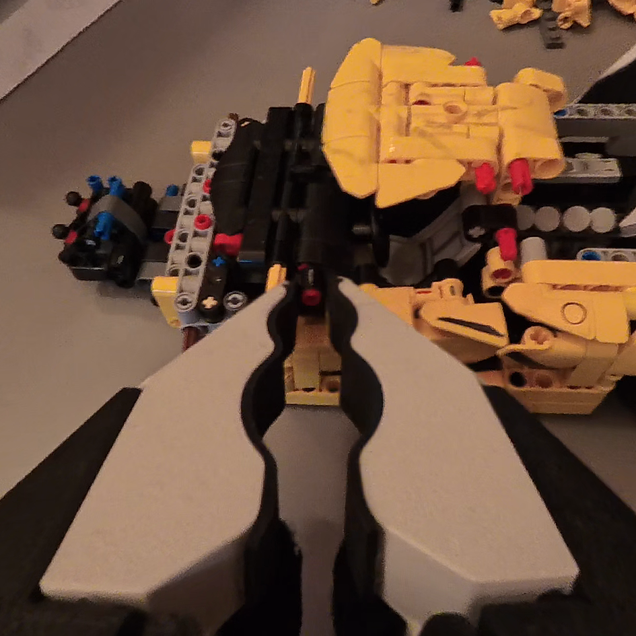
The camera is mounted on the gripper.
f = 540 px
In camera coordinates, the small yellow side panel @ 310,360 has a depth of 15.2 centimeters.
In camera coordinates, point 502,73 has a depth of 26.4 centimeters.
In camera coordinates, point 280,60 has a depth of 27.7 centimeters.
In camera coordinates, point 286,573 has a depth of 15.6 centimeters.
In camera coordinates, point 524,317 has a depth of 14.3 centimeters.
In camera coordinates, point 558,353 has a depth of 13.8 centimeters.
